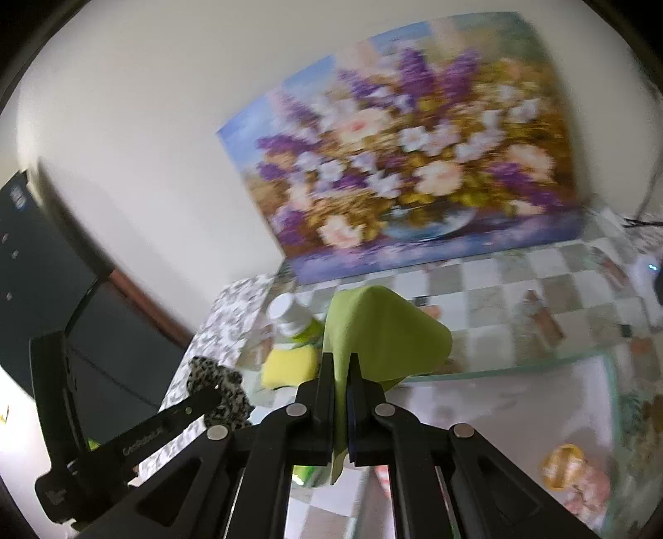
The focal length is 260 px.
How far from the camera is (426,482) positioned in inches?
1.72

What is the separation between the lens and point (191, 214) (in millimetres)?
652

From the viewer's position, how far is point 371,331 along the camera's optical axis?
127 millimetres

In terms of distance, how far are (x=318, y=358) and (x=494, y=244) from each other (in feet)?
1.177

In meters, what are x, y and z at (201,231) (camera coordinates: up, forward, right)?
(0.190, 0.699, -0.420)

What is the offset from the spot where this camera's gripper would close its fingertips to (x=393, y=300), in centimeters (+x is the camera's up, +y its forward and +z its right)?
(3.2, 0.7, 3.0)

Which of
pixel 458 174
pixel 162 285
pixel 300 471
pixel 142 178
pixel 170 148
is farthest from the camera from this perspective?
pixel 162 285

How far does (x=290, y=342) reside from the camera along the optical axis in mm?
487

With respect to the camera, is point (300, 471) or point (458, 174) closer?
point (300, 471)

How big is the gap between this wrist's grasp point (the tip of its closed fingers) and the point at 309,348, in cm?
29.4

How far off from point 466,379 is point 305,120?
46.2 cm

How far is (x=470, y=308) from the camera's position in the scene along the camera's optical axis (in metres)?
0.339

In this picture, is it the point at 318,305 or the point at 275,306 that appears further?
the point at 318,305

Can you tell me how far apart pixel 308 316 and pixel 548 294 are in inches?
15.01

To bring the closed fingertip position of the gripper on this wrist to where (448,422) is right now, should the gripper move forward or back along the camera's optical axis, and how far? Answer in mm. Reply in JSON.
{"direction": "forward", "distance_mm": 124}

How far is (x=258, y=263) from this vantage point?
73.7 cm

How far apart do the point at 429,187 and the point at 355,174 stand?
0.406 feet

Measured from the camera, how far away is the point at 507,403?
226mm

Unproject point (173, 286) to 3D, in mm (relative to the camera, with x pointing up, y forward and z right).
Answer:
(29, 1035, -770)

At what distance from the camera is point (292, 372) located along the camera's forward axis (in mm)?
395

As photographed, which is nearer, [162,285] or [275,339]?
[275,339]

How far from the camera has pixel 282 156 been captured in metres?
0.413

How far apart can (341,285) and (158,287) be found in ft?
3.664

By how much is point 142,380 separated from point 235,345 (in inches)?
45.80

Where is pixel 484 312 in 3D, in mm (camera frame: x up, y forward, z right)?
(-30, 322, 214)

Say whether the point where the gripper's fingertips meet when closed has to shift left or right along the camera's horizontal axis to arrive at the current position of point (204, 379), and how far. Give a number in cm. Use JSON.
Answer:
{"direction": "left", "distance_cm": 11.7}

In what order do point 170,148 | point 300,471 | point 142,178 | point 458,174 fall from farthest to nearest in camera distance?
point 142,178, point 170,148, point 458,174, point 300,471
